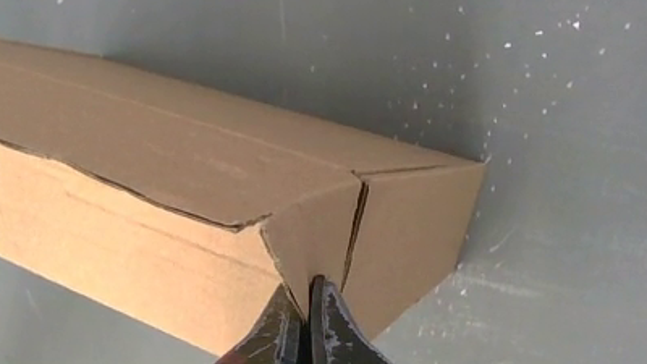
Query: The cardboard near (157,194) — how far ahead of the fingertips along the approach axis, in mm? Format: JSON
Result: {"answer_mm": 27}
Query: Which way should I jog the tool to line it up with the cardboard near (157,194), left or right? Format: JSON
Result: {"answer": "left"}
